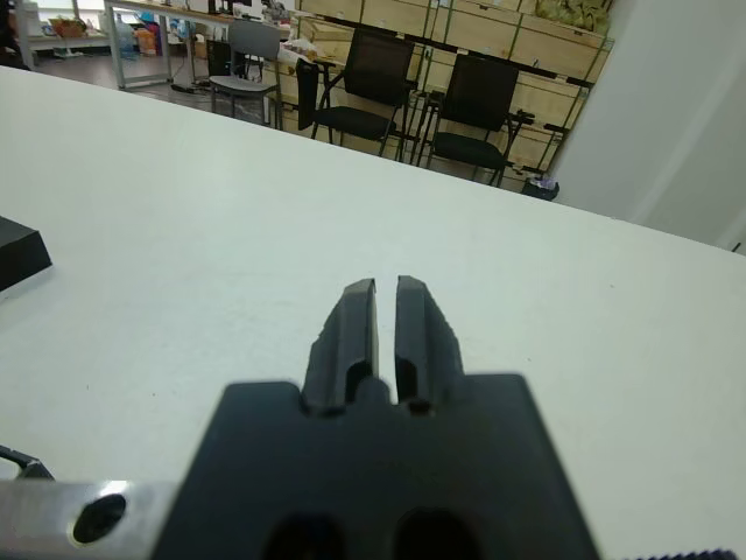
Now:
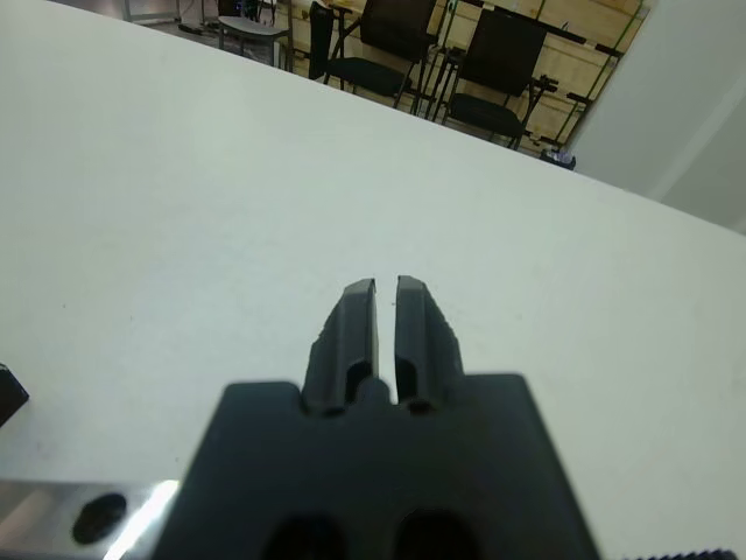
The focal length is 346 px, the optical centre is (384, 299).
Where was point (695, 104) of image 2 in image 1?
[668, 124]
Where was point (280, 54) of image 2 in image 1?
[270, 107]
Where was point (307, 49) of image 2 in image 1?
[295, 101]
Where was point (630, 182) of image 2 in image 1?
[613, 202]
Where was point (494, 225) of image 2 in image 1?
[485, 262]
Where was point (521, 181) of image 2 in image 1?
[507, 216]
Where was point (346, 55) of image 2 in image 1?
[332, 105]
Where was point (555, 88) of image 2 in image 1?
[532, 120]
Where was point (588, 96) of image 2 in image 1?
[564, 125]
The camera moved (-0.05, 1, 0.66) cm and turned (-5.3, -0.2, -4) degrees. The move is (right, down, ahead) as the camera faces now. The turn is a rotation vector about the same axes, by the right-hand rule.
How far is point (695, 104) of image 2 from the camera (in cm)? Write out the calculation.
Same point in image 1: (668, 124)
Lens distortion: too large to triangulate
Estimated depth ≈ 174.1 cm
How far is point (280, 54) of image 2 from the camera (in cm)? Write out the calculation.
Same point in image 1: (270, 107)
Lens distortion: small
Without the rotation = (270, 107) rotated by (5.3, 0.2, 4) degrees = (280, 55)
Disparity in y = 55 - 54 = 1 px, too small to triangulate
Estimated depth ≈ 216.3 cm
